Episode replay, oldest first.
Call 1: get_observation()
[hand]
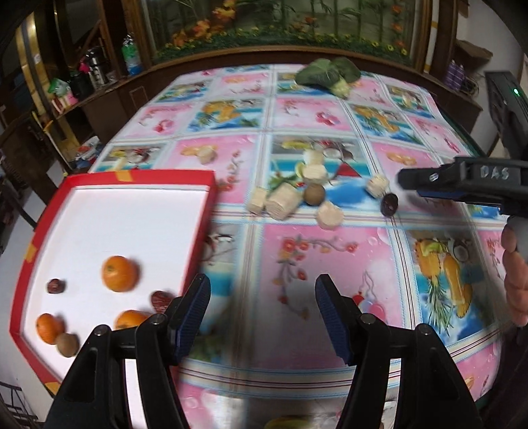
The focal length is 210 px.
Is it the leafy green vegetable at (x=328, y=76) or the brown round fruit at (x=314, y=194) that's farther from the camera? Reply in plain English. The leafy green vegetable is farther.
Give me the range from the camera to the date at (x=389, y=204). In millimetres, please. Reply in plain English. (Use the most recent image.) Looks like 186 mm.
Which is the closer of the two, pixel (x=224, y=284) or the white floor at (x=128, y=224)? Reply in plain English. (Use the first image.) It looks like pixel (x=224, y=284) is nearer.
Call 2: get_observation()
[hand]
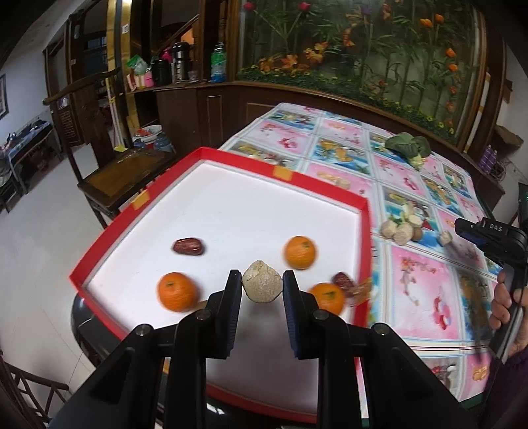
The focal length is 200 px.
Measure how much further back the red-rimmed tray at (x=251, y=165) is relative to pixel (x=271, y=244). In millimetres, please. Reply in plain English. Approximately 71 mm.
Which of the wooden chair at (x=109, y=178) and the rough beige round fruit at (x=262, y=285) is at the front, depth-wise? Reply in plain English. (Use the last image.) Pretty sure it's the rough beige round fruit.
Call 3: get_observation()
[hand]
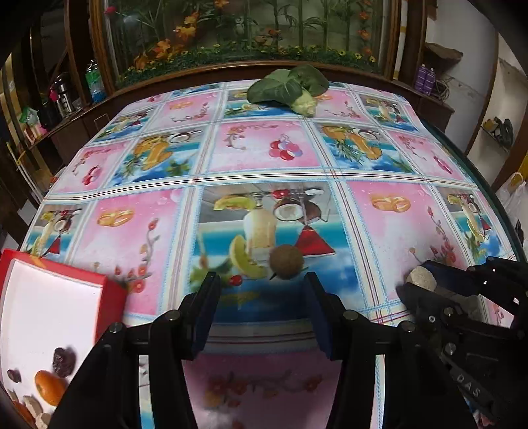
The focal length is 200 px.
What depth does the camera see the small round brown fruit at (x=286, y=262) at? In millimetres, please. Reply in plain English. Maybe 144 mm.
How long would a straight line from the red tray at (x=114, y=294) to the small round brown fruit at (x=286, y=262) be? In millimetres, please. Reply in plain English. 128 mm or so.
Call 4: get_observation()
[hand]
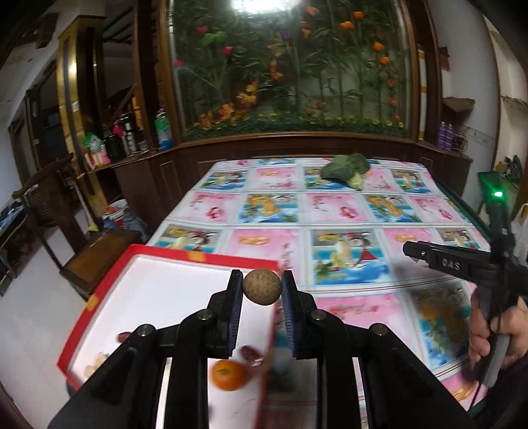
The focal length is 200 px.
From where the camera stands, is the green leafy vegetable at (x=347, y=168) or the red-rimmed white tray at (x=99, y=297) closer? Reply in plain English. I'd say the red-rimmed white tray.
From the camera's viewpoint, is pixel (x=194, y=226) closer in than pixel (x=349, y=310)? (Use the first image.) nope
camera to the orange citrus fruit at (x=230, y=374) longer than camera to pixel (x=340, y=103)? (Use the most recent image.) nope
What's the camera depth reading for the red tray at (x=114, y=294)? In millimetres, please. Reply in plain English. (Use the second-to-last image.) I'd say 109 mm.
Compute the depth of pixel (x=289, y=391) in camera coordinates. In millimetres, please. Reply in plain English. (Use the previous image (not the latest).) That's 89 mm.
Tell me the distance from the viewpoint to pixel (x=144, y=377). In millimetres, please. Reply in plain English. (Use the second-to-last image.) It's 89 mm away.
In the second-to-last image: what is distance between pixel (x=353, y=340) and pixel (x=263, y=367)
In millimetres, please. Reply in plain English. My estimate is 68 mm.
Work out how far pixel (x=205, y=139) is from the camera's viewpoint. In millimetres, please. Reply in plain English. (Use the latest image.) Around 1314 mm.
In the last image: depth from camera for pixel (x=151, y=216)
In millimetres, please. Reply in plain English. Maybe 1554 mm.
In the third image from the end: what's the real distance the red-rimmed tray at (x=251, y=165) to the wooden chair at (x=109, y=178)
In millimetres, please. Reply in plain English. Just about 838 mm.
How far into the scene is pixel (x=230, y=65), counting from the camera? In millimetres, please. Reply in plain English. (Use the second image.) I'd say 1103 mm.
